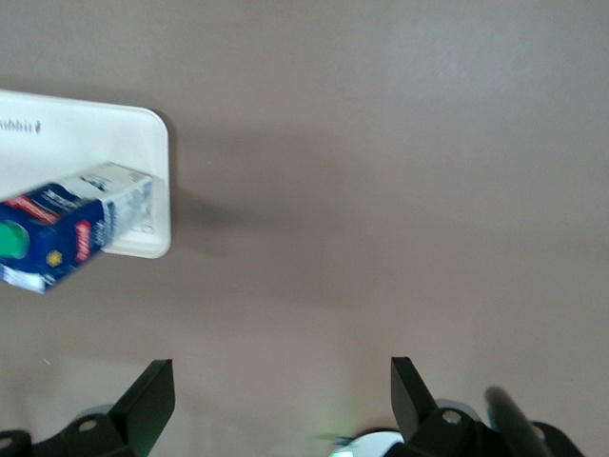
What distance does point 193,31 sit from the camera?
45.8cm

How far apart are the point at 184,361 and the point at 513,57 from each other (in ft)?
2.19

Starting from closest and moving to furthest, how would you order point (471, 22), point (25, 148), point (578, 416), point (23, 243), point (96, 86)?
point (23, 243), point (471, 22), point (96, 86), point (25, 148), point (578, 416)

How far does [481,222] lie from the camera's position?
50.8 cm

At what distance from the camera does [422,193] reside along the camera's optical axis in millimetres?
503

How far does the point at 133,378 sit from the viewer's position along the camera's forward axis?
669mm

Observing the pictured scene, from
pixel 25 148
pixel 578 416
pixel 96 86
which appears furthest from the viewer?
pixel 578 416

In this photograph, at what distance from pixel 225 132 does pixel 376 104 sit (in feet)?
0.66

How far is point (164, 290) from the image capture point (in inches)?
23.45

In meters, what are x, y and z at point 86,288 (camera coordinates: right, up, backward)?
(-0.368, -0.098, -0.609)

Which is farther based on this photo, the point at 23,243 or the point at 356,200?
the point at 356,200

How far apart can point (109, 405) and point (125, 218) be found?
1.435 ft

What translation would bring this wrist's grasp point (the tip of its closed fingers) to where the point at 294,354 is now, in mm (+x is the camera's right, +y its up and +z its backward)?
(-10, -149, -452)

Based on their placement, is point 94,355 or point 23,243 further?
point 94,355

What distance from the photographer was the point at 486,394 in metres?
0.60

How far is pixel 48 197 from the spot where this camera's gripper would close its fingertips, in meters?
0.36

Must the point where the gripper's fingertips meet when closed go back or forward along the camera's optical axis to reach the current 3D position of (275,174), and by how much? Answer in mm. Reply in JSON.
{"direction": "forward", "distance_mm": 348}

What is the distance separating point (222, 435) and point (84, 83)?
0.64 metres

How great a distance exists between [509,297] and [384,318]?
0.19m

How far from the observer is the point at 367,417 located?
0.65m

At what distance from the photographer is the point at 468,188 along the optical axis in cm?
49.4

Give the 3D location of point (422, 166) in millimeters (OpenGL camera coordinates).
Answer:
(155, 85, -490)

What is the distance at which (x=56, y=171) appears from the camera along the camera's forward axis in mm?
536

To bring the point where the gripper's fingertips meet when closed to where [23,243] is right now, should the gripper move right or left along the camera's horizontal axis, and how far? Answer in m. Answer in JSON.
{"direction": "left", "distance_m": 0.256}

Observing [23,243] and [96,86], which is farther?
[96,86]

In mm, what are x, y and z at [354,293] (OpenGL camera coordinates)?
(73, -98, -566)

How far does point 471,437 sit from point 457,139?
1.446ft
